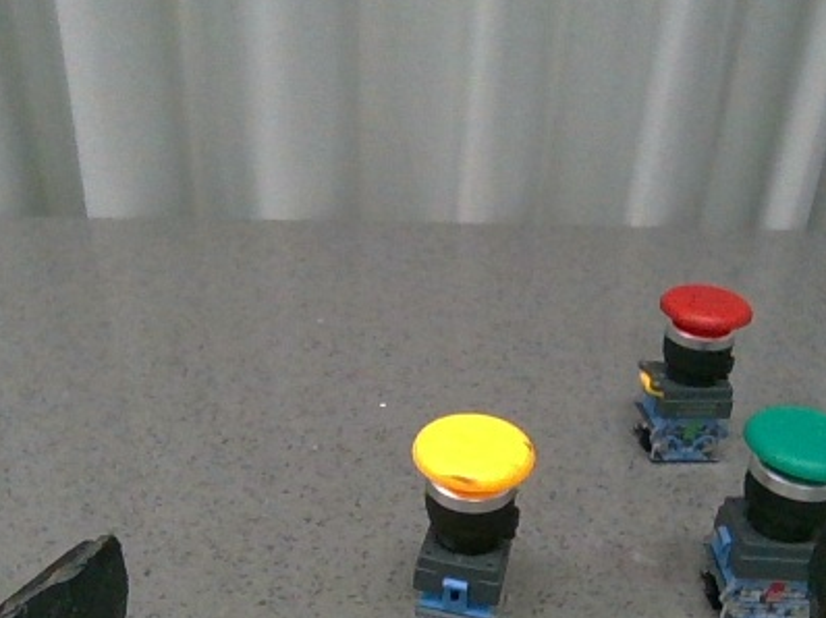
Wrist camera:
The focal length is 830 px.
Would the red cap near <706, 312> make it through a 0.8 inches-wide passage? No
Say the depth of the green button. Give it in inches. 10.6
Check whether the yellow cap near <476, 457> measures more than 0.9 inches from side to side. Yes
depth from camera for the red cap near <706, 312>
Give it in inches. 13.9
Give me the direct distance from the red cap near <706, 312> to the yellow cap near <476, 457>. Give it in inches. 6.1
